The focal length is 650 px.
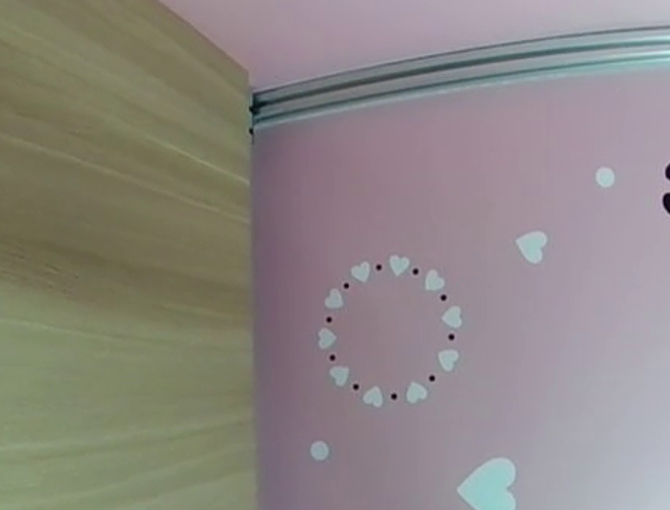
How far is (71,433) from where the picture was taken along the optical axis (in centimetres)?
42.2

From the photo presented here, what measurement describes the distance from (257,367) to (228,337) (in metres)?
0.14

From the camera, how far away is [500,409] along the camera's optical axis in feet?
2.19

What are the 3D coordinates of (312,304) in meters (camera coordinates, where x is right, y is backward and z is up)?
(-0.026, -0.766, -0.059)

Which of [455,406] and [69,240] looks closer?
[69,240]

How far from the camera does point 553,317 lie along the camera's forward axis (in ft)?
2.18

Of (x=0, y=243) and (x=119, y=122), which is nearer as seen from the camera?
(x=0, y=243)

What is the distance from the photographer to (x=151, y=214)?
55.2 centimetres

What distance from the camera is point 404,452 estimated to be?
693 mm

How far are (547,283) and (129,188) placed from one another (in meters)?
0.44

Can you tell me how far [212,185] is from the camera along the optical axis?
2.162ft

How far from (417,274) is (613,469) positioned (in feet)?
1.02

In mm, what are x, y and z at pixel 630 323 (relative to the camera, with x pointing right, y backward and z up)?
(317, -632, -67)

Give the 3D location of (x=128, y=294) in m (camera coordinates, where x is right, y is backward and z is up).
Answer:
(-0.167, -0.508, -0.031)

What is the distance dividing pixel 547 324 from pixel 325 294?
0.26m

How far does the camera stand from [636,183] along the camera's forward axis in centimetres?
65.5

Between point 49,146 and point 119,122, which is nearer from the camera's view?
point 49,146

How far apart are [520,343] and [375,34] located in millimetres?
371

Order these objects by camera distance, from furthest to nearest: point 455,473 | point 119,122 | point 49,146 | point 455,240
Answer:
point 455,240
point 455,473
point 119,122
point 49,146

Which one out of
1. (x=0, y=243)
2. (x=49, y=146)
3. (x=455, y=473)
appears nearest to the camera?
(x=0, y=243)

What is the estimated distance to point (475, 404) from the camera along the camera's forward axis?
2.219 feet

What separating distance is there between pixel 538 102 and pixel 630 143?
0.12 m

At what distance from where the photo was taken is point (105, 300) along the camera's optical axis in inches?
18.87
